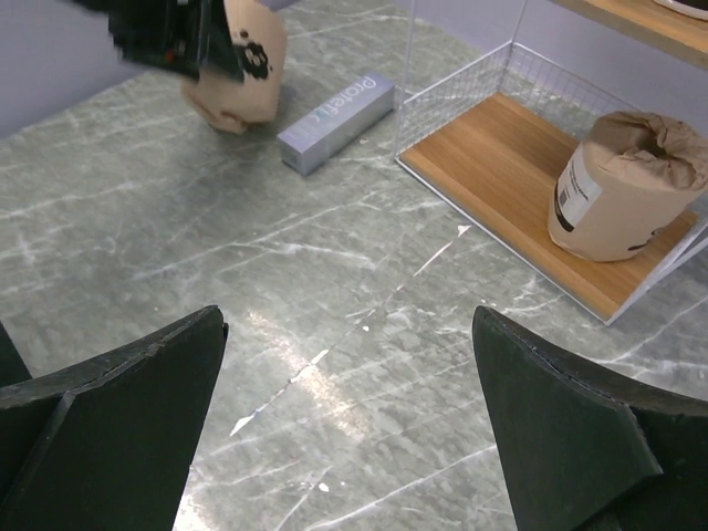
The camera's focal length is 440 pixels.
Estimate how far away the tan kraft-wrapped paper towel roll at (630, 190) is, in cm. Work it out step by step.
True span ≈ 10.1 cm
Edges: (576, 152), (671, 220)
Span in pixels = √((671 − 576)² + (220 − 152)²) = 117 px
Depth = focal length × true span ÷ span in pixels = 440 × 10.1 ÷ 117 = 38.0 cm
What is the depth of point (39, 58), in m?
0.556
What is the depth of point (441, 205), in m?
0.502
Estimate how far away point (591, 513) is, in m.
0.073
